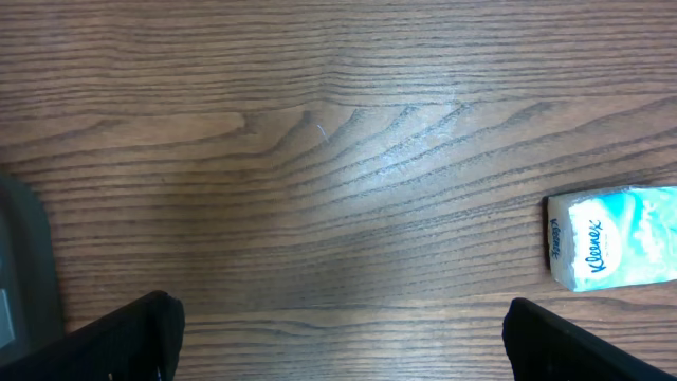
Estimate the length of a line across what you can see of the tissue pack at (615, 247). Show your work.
Actual size ~ 5.4 cm
Edges: (609, 188), (619, 286)
Size in the image = sqrt((619 - 609)**2 + (286 - 188)**2) = 99 px
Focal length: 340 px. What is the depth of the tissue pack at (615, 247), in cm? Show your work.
Distance from the camera = focal length * actual size / size in the image = 340 * 5.4 / 99 = 18.5 cm
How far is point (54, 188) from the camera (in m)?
0.205
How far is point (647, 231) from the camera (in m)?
0.185
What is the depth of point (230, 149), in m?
0.205
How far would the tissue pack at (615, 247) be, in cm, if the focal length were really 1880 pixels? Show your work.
Distance from the camera = focal length * actual size / size in the image = 1880 * 5.4 / 99 = 102.5 cm
